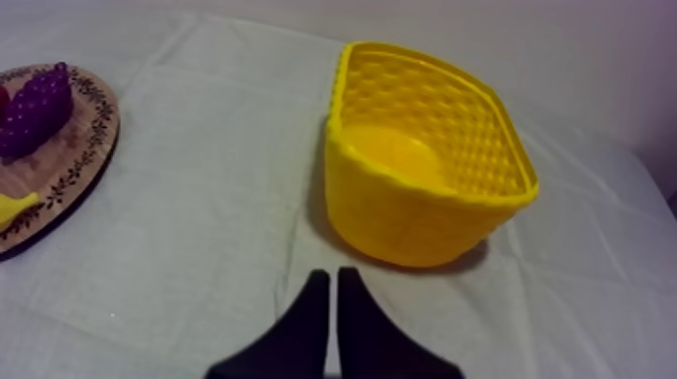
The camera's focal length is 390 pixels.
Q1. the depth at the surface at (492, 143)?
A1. about 15.3 inches

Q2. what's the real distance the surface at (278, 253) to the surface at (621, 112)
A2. about 30.1 inches

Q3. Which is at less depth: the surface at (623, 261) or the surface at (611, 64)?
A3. the surface at (623, 261)

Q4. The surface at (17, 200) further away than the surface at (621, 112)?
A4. no

